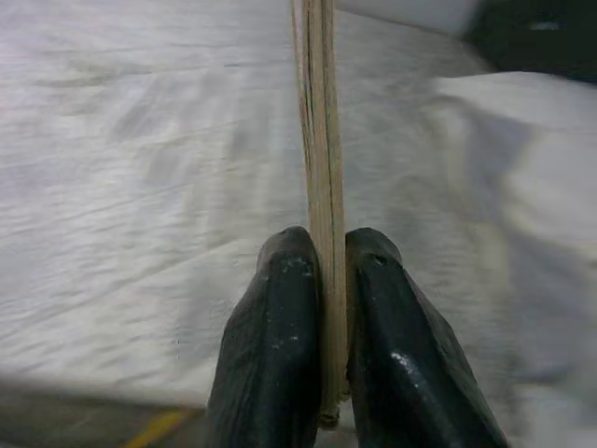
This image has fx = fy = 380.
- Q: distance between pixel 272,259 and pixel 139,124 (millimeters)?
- Close to 492 millimeters.
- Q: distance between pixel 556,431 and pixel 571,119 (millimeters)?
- Close to 351 millimeters.
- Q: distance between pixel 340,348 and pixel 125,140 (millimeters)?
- Close to 469 millimeters.
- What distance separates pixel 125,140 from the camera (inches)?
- Roughly 18.3 inches from the viewpoint.
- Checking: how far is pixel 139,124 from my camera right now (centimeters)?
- Estimated at 49.6 centimeters.
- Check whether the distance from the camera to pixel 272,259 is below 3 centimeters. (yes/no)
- no
